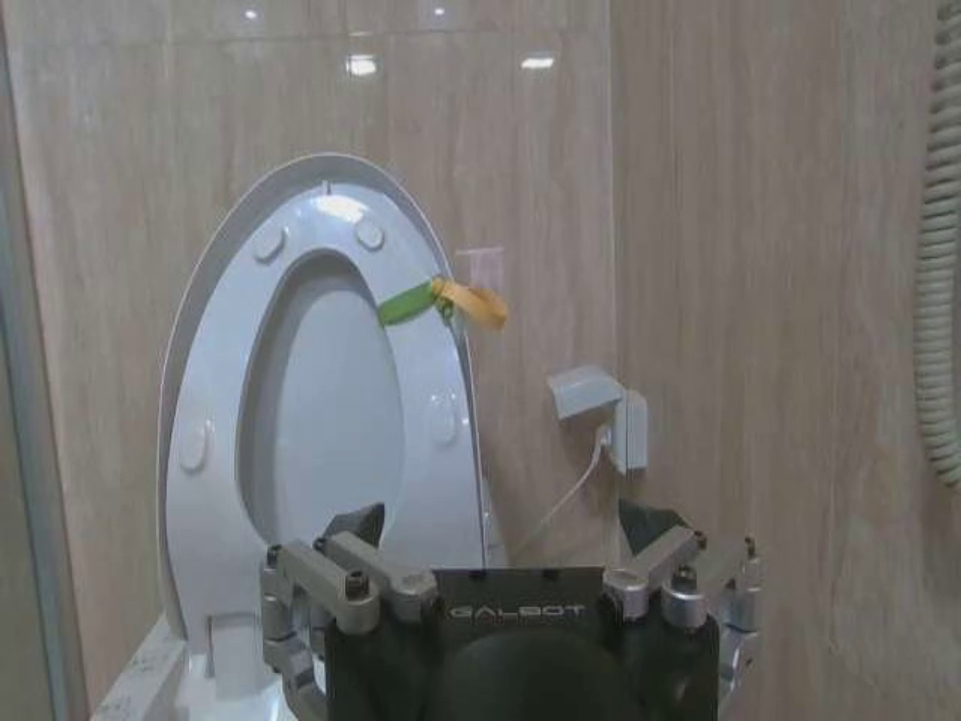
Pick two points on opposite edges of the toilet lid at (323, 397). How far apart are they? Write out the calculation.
Actual size ≈ 36.4 cm
Edge pixels: (161, 410), (470, 386)
Size in pixels = √((470 - 161)² + (410 - 386)²) = 310 px
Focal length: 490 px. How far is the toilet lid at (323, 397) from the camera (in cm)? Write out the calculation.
Distance from the camera = focal length · actual size / size in pixels = 490 · 36.4 / 310 = 57.5 cm
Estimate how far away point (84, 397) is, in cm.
87.7
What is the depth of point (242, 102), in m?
0.851
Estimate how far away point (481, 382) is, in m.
0.937
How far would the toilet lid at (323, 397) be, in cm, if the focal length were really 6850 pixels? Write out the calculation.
Distance from the camera = focal length · actual size / size in pixels = 6850 · 36.4 / 310 = 804.3 cm
